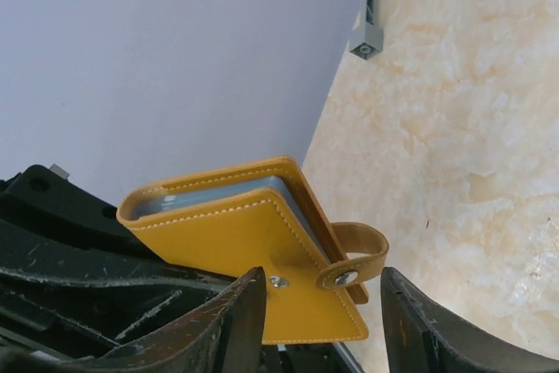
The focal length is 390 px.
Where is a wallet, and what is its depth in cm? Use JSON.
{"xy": [228, 220], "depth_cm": 13.6}
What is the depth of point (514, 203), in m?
0.33
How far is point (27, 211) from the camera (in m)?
0.18
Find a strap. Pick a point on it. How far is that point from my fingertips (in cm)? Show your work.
Where the fingertips would meet: at (323, 274), depth ≈ 14.9 cm
Strap: at (361, 240), depth ≈ 16.7 cm
Ahead = object depth - fingertip depth = 16.7 - 14.9 = 1.8 cm
Right of the fingertips ≈ 1.6 cm
Down from the fingertips ≈ -1.2 cm
Straight-line distance = sqrt(ahead^2 + right^2 + down^2) = sqrt(1.8^2 + 1.6^2 + (-1.2)^2) = 2.7 cm
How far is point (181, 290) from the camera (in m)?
0.17
